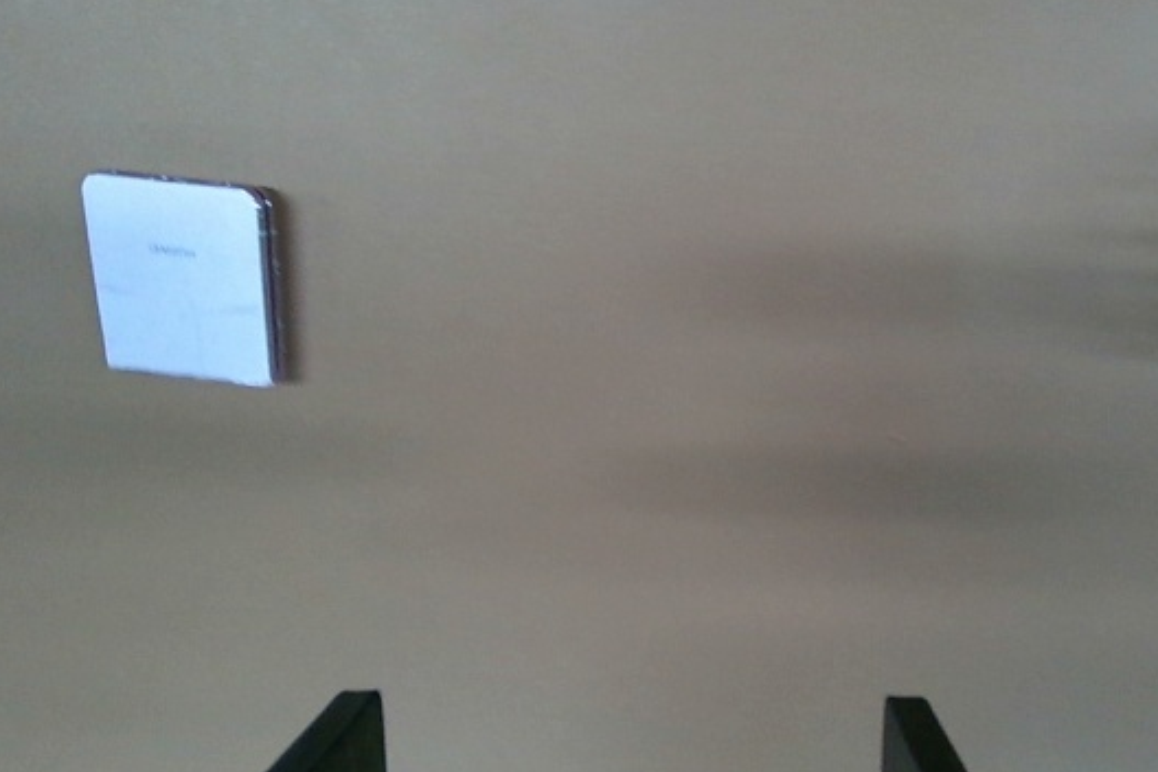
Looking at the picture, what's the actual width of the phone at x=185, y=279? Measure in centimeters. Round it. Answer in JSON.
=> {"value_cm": 8}
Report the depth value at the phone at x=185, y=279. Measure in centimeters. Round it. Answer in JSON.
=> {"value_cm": 36}
